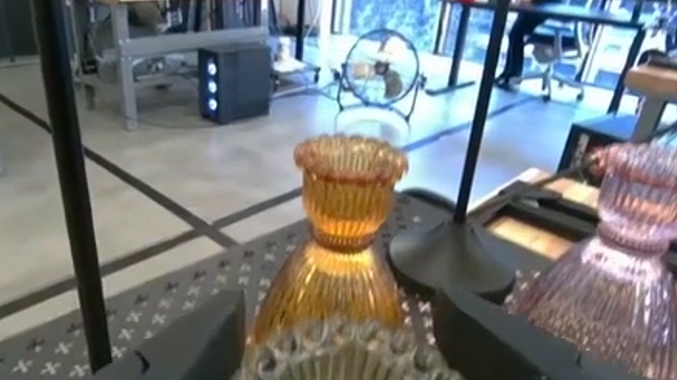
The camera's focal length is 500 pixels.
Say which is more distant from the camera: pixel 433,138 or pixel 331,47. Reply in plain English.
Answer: That's pixel 331,47.
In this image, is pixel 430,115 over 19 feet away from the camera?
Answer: No
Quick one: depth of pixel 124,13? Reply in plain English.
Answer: The camera is 10.8 feet from pixel 124,13.
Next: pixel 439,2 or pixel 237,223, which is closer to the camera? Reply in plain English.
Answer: That would be pixel 237,223.
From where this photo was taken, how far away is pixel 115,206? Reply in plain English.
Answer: Approximately 8.2 feet.
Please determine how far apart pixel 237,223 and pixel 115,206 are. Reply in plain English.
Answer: About 2.1 feet.
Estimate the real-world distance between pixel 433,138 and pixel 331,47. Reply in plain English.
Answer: ~7.2 feet
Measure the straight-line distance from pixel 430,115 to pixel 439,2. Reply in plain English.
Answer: The distance is about 4.8 feet.
